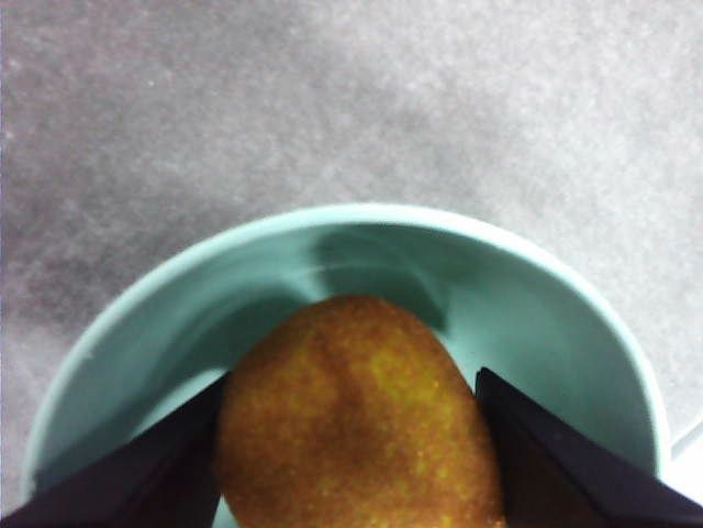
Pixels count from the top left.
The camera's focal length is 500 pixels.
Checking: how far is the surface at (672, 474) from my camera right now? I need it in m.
Somewhere near 0.171 m.
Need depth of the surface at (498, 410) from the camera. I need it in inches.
It's 4.1 in away.
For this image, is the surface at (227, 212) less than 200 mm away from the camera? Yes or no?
yes
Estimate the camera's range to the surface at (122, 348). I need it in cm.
It's about 9.4 cm away.
